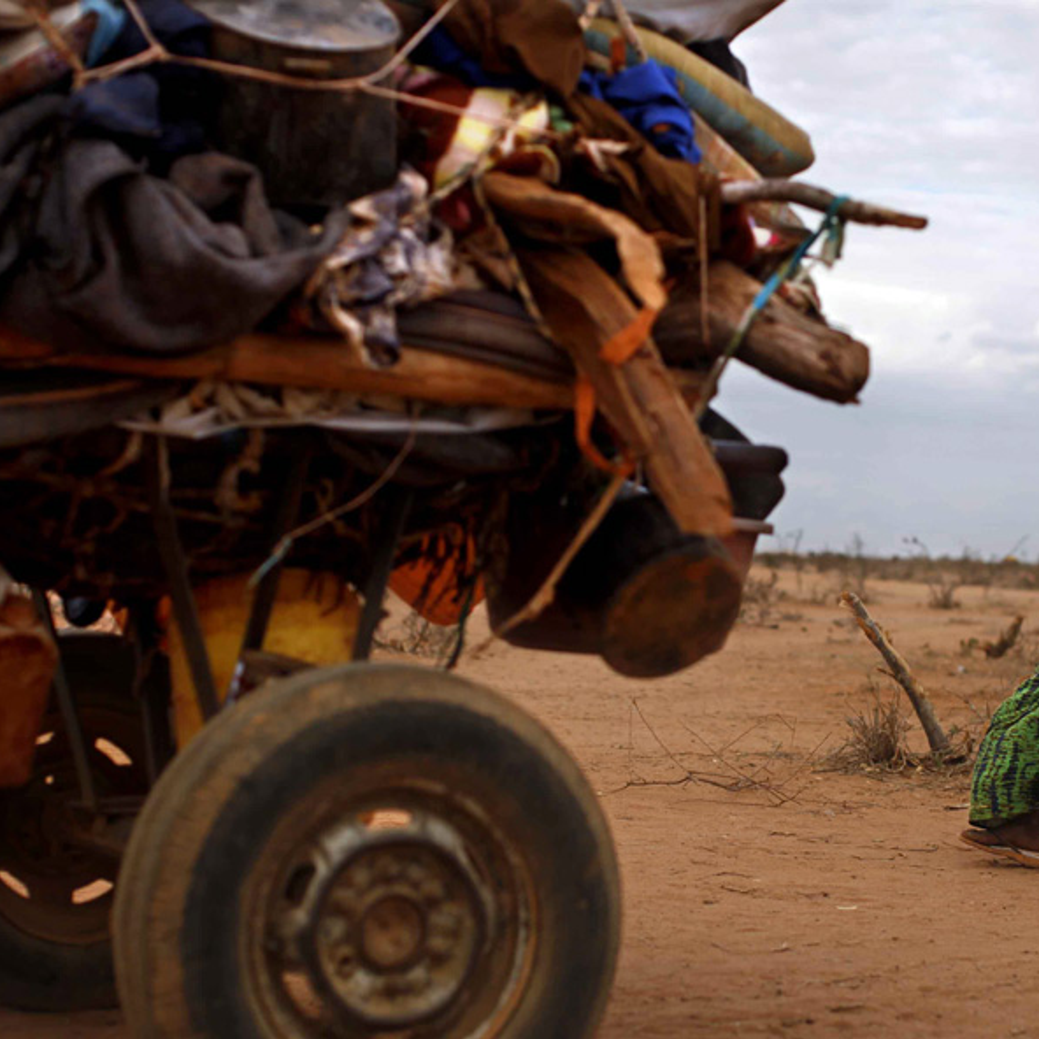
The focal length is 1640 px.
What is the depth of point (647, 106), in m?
3.146
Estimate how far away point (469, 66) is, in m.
3.082
